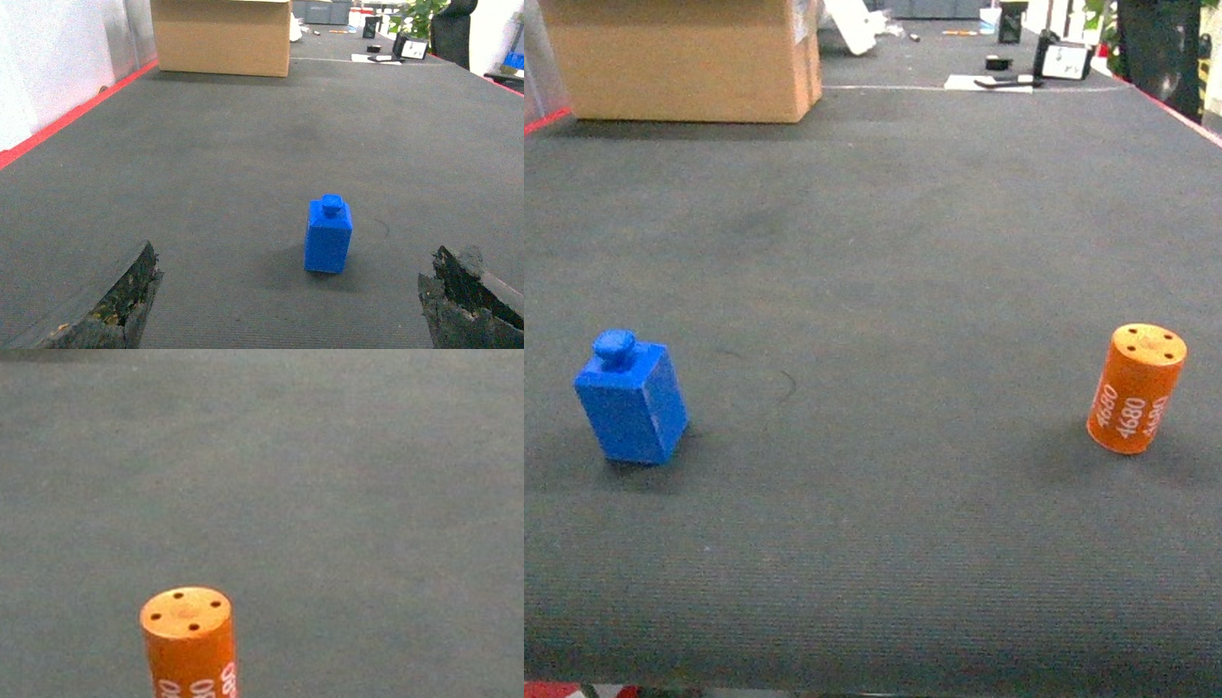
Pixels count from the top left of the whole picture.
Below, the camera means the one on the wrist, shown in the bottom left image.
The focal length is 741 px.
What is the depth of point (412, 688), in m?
0.448
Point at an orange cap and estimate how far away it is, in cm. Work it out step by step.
Pixel: (190, 667)
Edge pixels: (150, 676), (236, 663)
Size in pixels = √((236 - 150)² + (676 - 663)²) = 87 px
Physical size ≈ 4.3 cm
Distance = focal length × physical size / size in pixels = 741 × 4.3 / 87 = 36.6 cm
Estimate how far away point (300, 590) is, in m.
0.544
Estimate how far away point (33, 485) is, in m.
0.703
